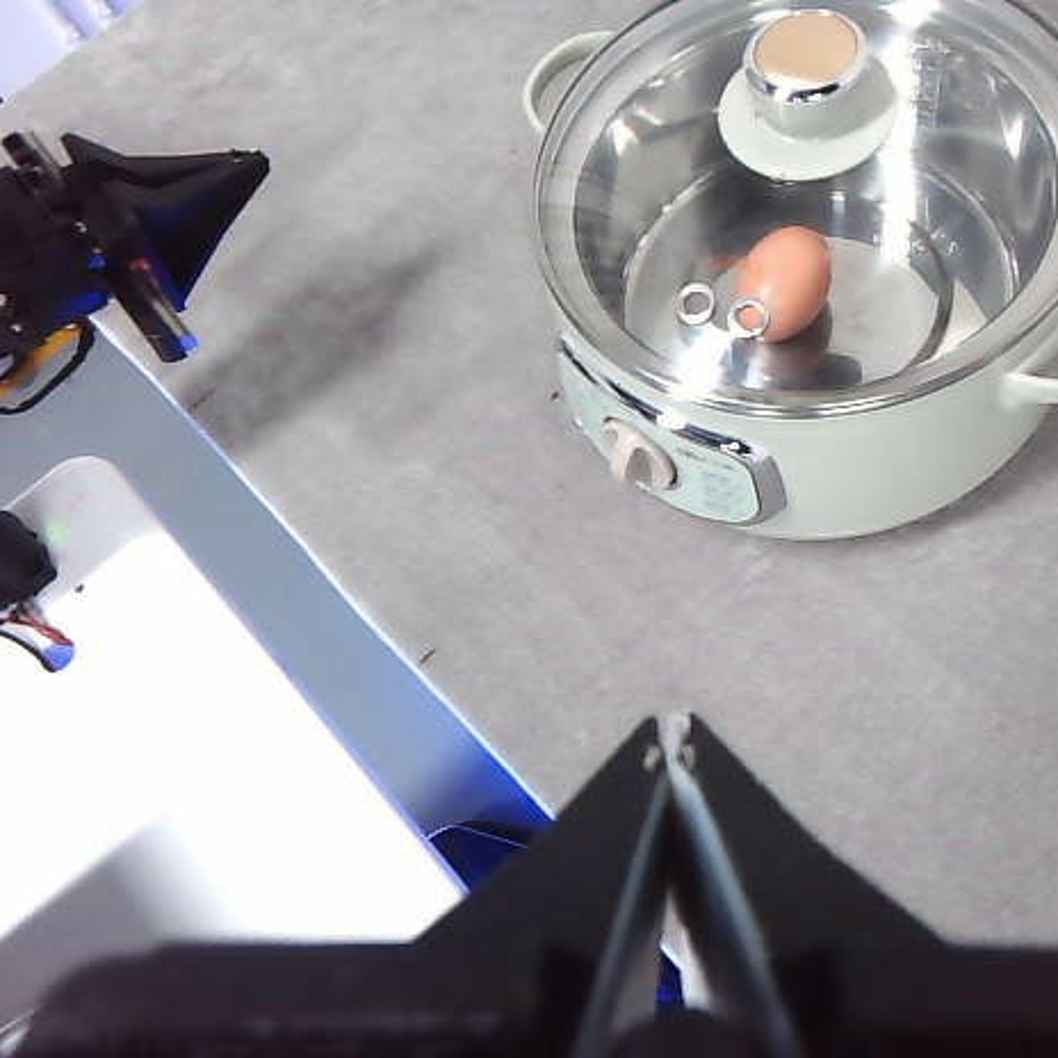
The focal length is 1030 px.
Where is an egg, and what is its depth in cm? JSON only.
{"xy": [783, 274], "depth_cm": 46.0}
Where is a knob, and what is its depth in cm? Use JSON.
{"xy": [637, 461], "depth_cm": 43.7}
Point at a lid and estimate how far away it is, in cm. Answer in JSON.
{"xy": [749, 217], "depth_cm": 53.9}
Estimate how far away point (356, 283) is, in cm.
61.3
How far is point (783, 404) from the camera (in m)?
0.385
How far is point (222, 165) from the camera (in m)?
0.501
